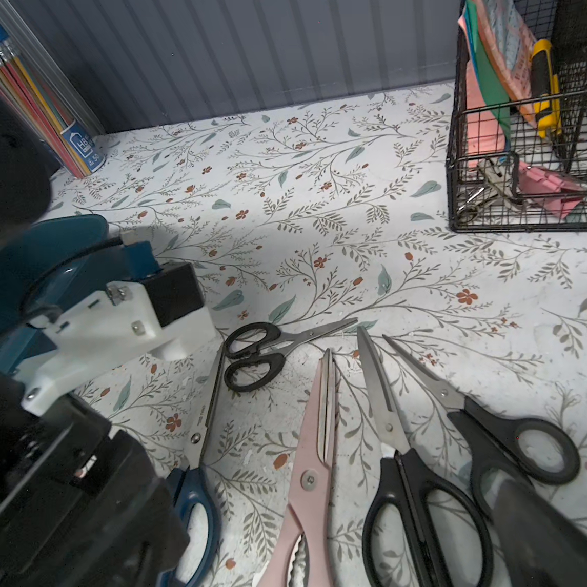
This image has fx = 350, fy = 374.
How far does the TCP still need to travel forward to reach the level of the pink scissors at (305, 520)? Roughly is fine. Spell it out.
seven centimetres

How far does the TCP still need to travel forward to reach the level of the dark blue handle at (192, 496)? Roughly is fine. Spell it out.
nine centimetres

How far does the TCP still need to travel forward to reach the level of the black-handled scissors at (246, 357)? Roughly is fine. Spell it out.
nineteen centimetres

Work out how far left or right the dark blue handle at (192, 496) is from the claw. Roughly is fine. Spell it out.
ten centimetres to the left

How far laterally do the gripper fingers have to travel to be aligned with the black-handled scissors at (246, 357)? Roughly is fine. Spell it out.
eight centimetres to the left

